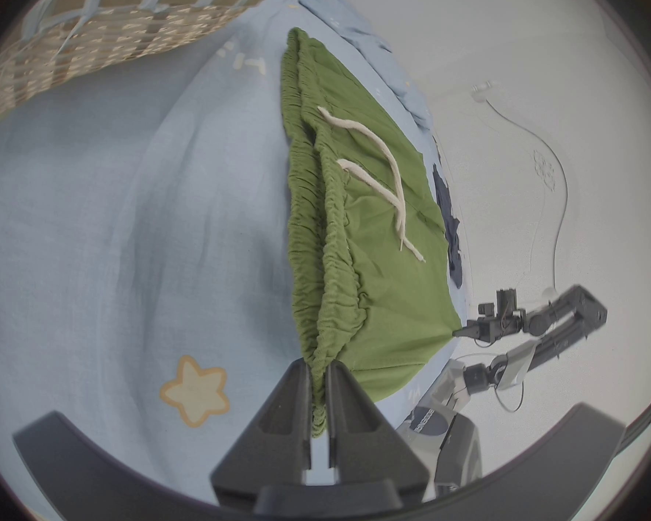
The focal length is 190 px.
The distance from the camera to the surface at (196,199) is 3.4 in.
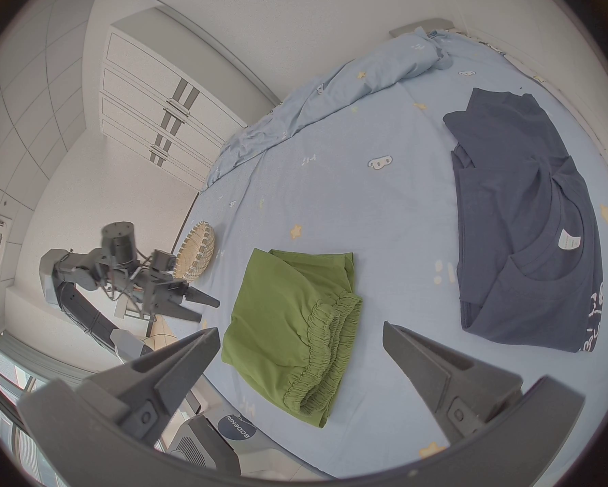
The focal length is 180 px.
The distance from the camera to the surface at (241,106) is 45.9 in.
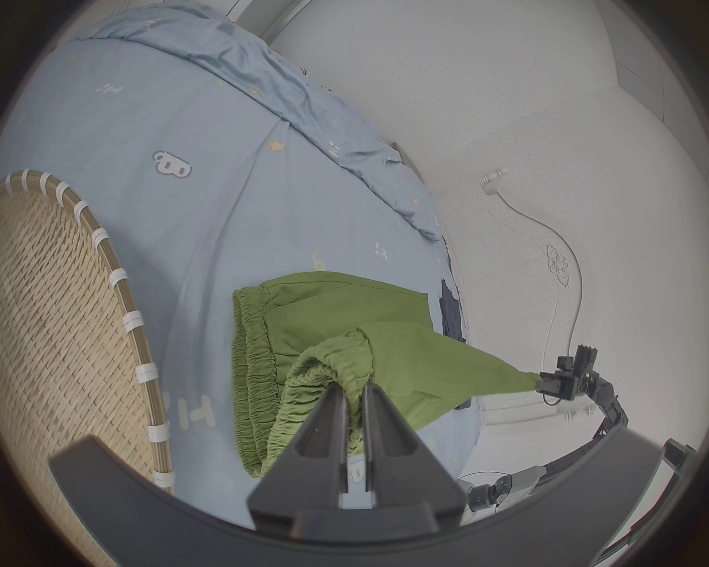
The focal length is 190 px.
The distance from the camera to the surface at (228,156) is 8.1 in.
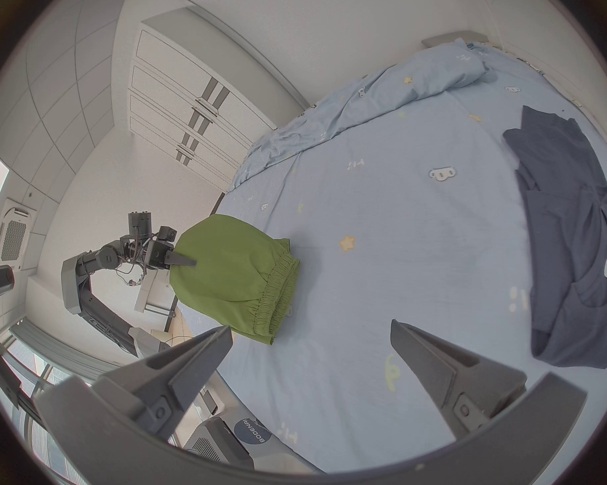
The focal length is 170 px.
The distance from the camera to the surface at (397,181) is 12.7 in.
